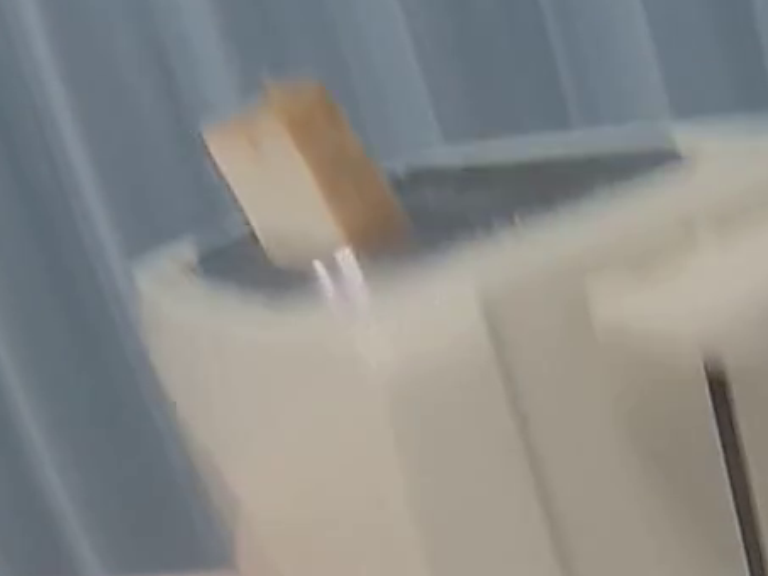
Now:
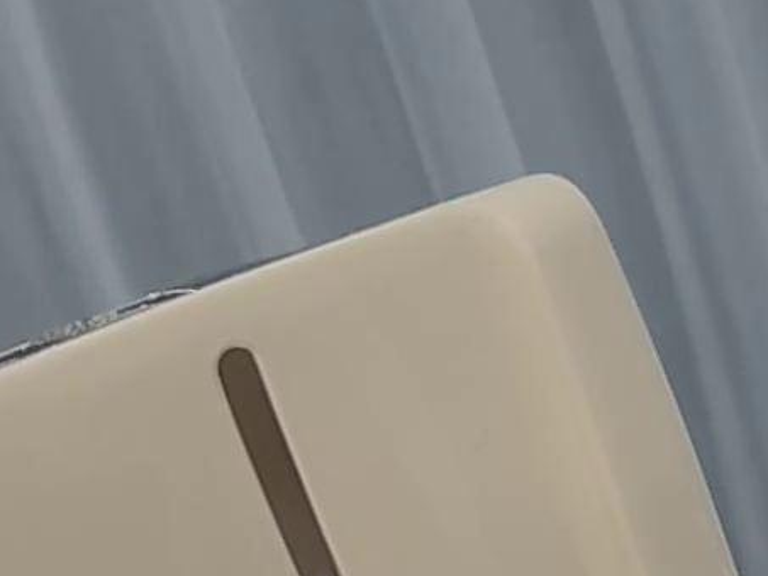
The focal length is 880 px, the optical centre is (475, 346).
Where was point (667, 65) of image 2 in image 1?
out of view
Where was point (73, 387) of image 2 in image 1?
[600, 263]
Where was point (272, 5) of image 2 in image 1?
out of view
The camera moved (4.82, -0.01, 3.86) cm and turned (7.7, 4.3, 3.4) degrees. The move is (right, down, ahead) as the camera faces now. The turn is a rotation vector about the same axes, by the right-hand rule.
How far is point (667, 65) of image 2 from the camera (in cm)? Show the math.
In image 1: out of view, so can't triangulate
Estimated depth ≈ 74.0 cm
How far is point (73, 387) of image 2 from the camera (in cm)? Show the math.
In image 1: (600, 263)
Lens distortion: too large to triangulate
Estimated depth ≈ 8.4 cm
